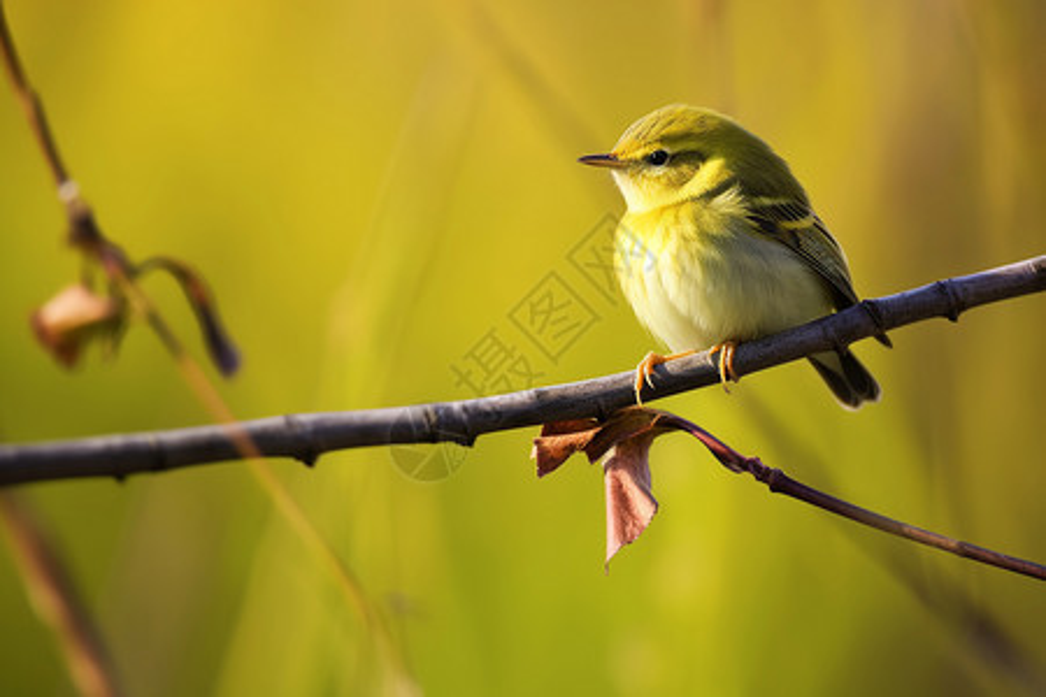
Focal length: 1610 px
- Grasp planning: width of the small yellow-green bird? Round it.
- Approximately 5 cm
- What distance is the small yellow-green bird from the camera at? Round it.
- Approximately 38 cm
